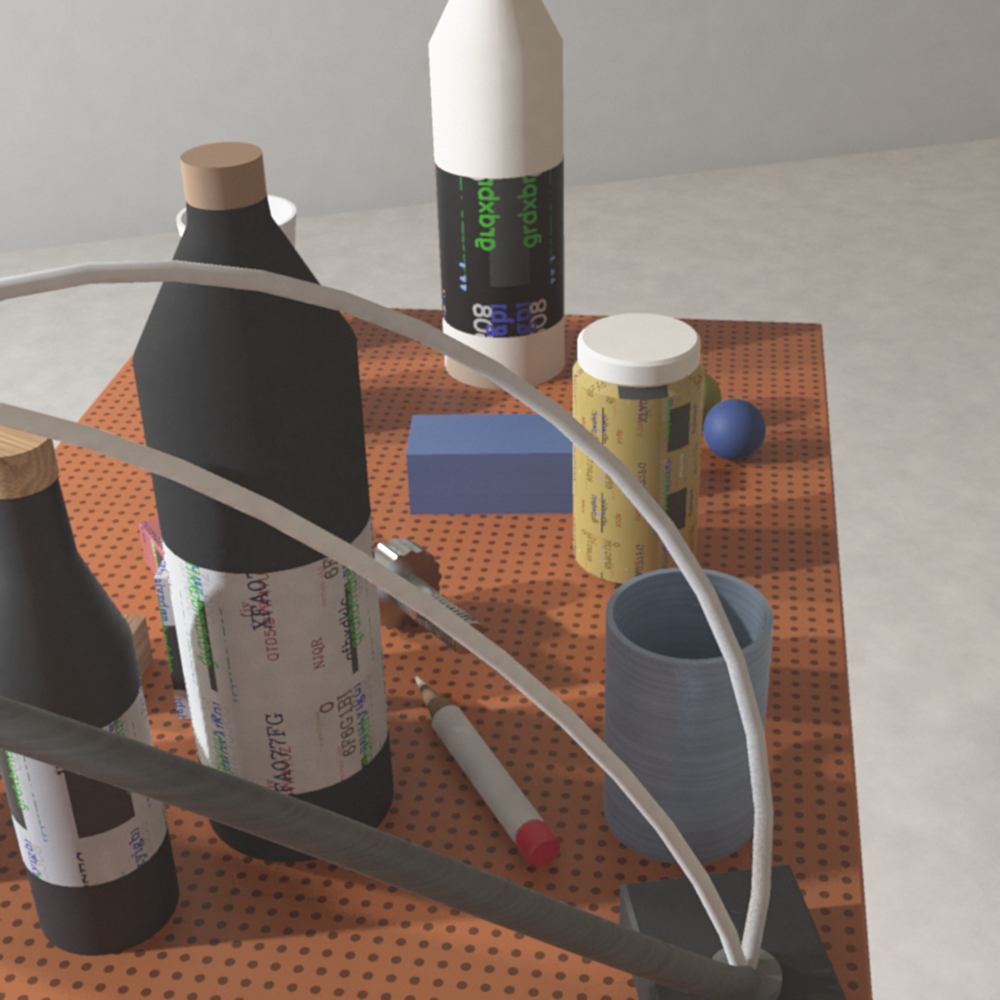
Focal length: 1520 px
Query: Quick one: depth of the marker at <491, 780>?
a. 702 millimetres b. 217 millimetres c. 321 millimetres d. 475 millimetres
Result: a.
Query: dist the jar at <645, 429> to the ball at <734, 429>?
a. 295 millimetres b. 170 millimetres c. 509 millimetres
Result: b.
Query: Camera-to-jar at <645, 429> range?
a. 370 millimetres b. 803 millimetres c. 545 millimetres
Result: b.
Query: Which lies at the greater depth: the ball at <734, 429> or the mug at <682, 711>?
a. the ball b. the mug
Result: a.
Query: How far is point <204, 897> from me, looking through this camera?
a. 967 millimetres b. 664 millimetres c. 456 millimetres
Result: b.
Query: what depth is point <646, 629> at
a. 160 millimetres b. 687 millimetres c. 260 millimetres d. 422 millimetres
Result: b.
